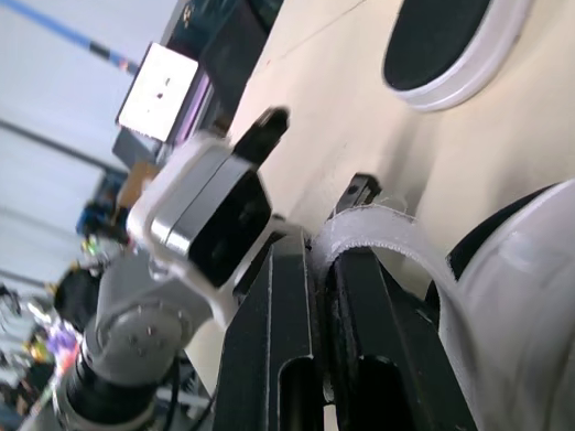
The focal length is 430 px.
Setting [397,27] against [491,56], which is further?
[397,27]

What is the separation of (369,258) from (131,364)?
206 millimetres

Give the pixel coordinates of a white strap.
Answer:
[391, 228]

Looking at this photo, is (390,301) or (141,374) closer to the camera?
(390,301)

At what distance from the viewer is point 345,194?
0.707 ft

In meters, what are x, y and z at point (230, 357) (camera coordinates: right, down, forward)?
(-0.008, 0.021, 0.063)

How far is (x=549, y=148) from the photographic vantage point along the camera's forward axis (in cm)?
16.5

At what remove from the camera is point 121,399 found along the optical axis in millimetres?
256

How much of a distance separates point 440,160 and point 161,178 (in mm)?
141

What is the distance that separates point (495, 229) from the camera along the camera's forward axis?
0.458 feet

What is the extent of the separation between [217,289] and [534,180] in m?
0.132

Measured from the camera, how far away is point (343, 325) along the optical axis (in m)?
0.067

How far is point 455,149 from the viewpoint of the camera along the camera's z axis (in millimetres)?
213

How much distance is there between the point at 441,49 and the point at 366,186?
83mm

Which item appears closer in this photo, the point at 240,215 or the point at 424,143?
the point at 240,215

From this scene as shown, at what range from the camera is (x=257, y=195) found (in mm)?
167

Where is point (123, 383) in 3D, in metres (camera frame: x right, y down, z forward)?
(-0.094, 0.096, 0.247)

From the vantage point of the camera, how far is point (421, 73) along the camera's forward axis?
22.6cm
